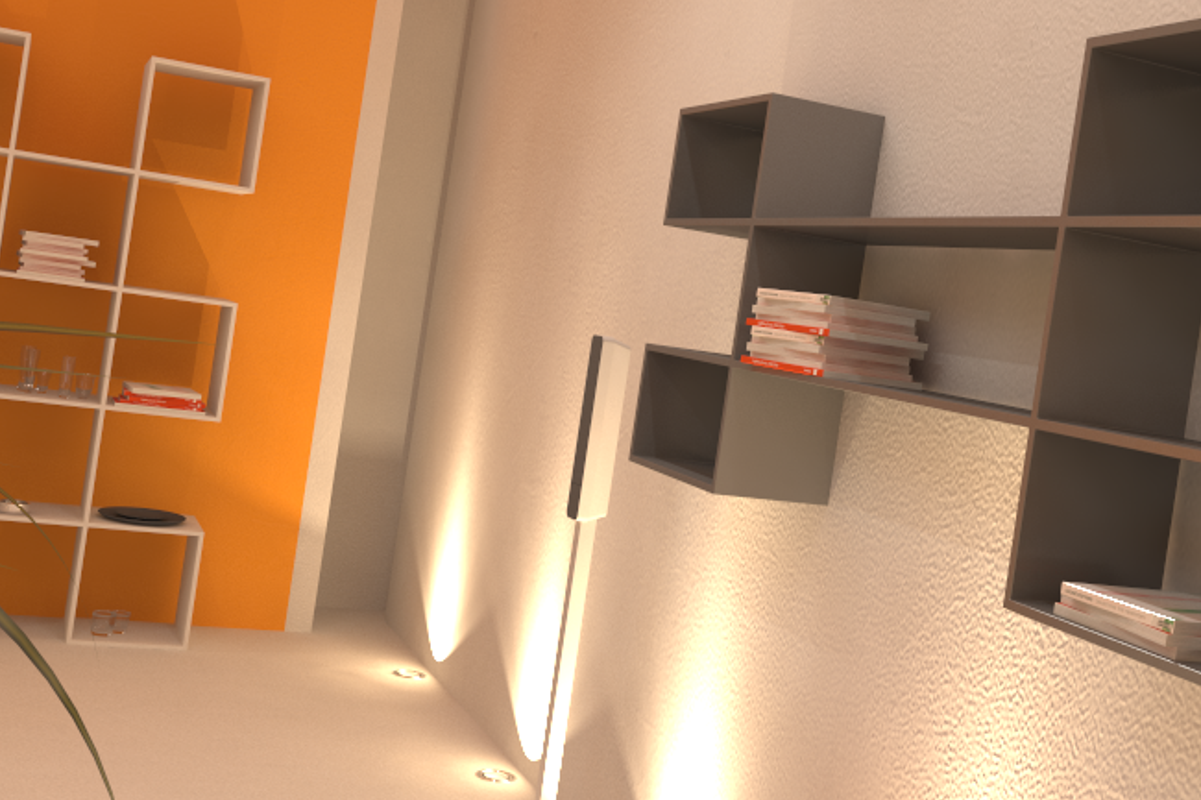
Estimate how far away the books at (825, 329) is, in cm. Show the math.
Edge pixels: (746, 320), (916, 334)
Physical size: about 31.4 cm
Apparent size = sqrt((916 - 746)^2 + (334 - 320)^2) = 171 px
Focal length: about 1640 px
Depth = focal length * physical size / apparent size = 1640 * 31.4 / 171 = 301.1 cm
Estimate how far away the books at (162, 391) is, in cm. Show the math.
Edge pixels: (121, 390), (203, 399)
Physical size: about 28.6 cm
Apparent size = sqrt((203 - 121)^2 + (399 - 390)^2) = 82 px
Depth = focal length * physical size / apparent size = 1640 * 28.6 / 82 = 572.0 cm
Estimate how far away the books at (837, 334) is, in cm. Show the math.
Edge pixels: (751, 329), (923, 341)
Physical size: about 31.7 cm
Apparent size = sqrt((923 - 751)^2 + (341 - 329)^2) = 172 px
Depth = focal length * physical size / apparent size = 1640 * 31.7 / 172 = 302.3 cm
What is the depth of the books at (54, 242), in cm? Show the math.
Edge pixels: (21, 237), (97, 246)
Physical size: about 25.9 cm
Apparent size = sqrt((97 - 21)^2 + (246 - 237)^2) = 77 px
Depth = focal length * physical size / apparent size = 1640 * 25.9 / 77 = 551.6 cm
